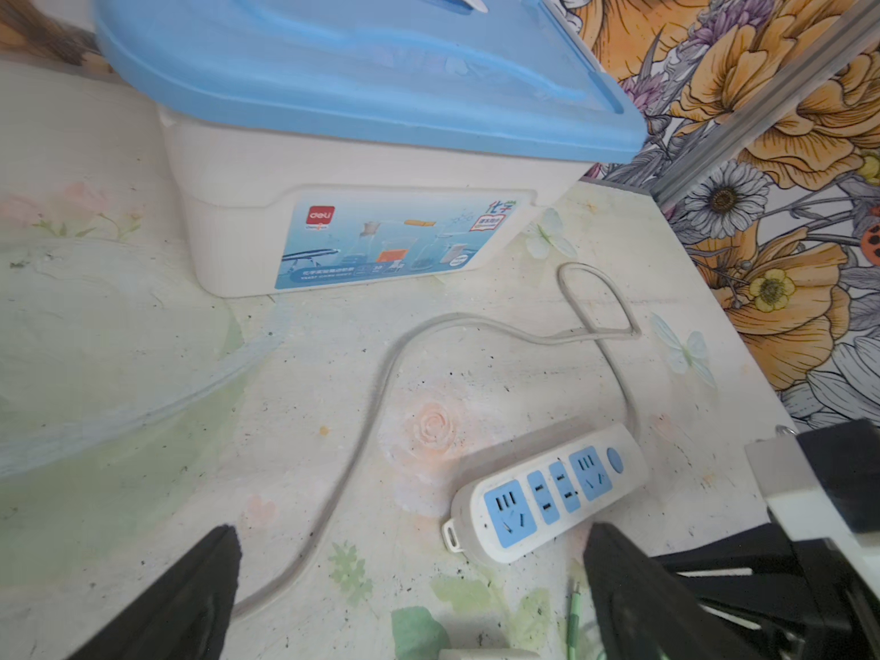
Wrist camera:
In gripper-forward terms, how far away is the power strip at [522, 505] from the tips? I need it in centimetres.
13 cm
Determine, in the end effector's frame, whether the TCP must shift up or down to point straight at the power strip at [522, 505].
Down
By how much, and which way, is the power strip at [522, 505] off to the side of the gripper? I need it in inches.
Right by 3 in
